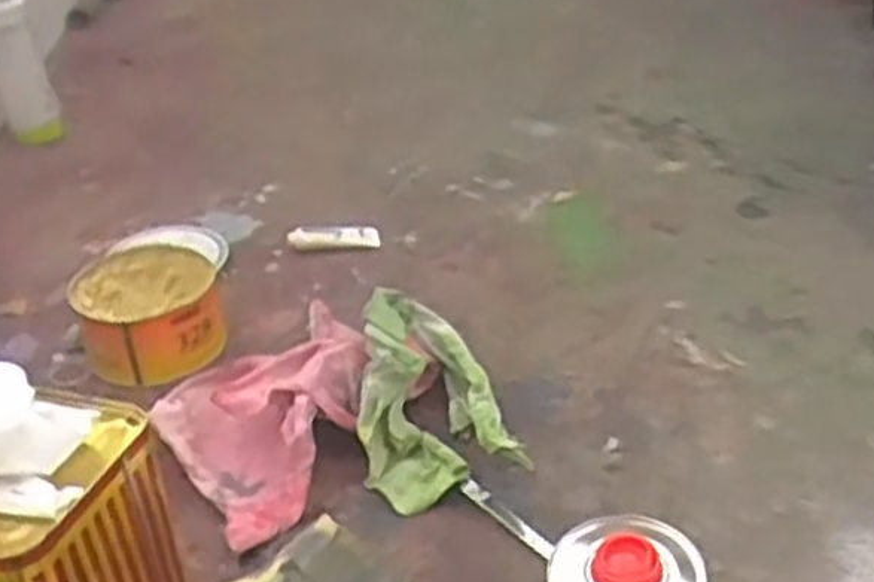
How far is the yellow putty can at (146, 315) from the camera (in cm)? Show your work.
Opposite edges: (70, 307), (225, 307)
True size ≈ 14.6 cm
Size in the image = 225 − 70 = 155 px
Focal length ≈ 1100 px
Distance from the camera = focal length × true size / size in the image = 1100 × 14.6 / 155 = 103.6 cm
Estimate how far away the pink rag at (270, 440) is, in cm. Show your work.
Opposite edges: (177, 460), (367, 340)
True size ≈ 18.9 cm
Size in the image = √((367 − 177)² + (460 − 340)²) = 225 px
Distance from the camera = focal length × true size / size in the image = 1100 × 18.9 / 225 = 92.4 cm
